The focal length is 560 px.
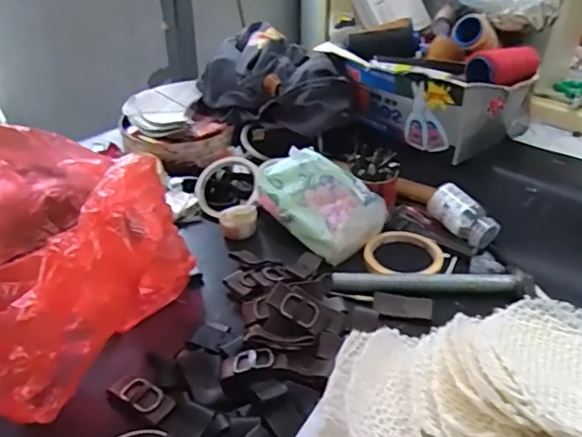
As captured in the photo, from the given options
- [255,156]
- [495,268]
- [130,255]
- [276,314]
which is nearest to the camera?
[130,255]

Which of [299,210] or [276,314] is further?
[299,210]

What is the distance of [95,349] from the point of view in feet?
1.694

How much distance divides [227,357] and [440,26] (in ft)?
1.979

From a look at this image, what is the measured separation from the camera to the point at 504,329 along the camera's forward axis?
0.521 meters

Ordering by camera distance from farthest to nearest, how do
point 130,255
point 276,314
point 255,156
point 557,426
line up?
point 255,156 > point 276,314 > point 130,255 > point 557,426

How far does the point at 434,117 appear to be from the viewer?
0.715m

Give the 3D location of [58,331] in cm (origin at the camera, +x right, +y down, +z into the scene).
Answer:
(-19.5, 9.5, 48.5)

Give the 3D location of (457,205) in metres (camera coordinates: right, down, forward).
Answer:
(0.210, -0.016, 0.692)

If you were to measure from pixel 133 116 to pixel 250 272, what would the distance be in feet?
1.246

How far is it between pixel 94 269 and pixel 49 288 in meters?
0.040

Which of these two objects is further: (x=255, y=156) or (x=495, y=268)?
(x=255, y=156)

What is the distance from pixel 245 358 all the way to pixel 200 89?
531 mm

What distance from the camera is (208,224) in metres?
0.769

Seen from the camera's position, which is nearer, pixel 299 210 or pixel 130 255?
pixel 130 255

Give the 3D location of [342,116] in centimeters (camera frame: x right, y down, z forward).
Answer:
(7.3, -14.4, 78.2)

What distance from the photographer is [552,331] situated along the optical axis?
0.547m

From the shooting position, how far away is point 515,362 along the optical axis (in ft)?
1.503

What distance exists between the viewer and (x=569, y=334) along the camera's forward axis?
546mm

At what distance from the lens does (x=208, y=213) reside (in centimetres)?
78.6

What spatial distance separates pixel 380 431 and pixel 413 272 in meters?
0.291

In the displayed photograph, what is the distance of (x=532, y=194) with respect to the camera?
0.698m

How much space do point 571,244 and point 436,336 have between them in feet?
0.932
